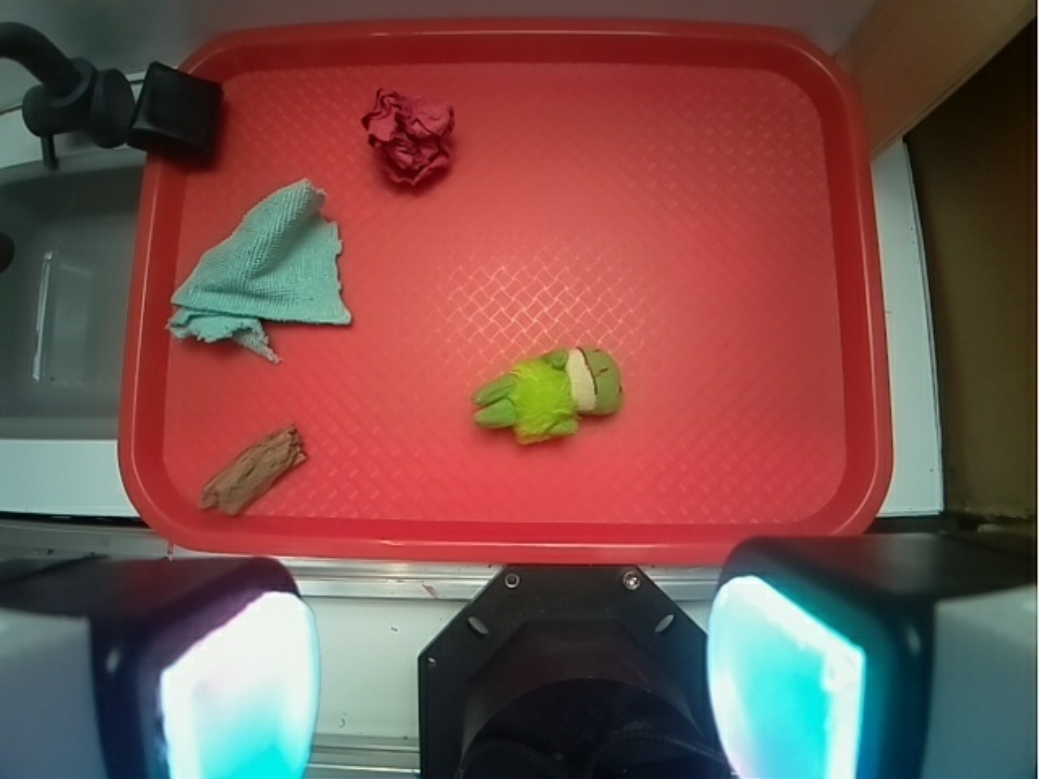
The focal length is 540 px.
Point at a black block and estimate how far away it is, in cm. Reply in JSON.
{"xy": [176, 112], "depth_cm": 28.9}
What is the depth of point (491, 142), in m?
0.31
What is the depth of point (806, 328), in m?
0.30
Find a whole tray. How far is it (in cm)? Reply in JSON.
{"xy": [502, 528], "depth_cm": 28.8}
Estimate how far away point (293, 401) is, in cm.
30.2
